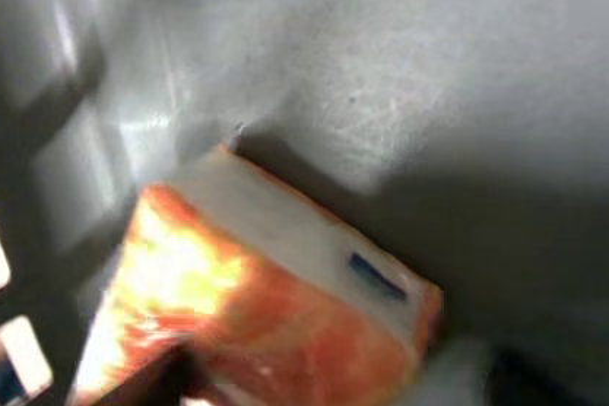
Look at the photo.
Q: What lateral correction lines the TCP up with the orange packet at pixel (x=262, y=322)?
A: left: 0.5 in
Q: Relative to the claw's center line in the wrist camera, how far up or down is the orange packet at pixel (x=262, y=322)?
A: up: 0.8 in
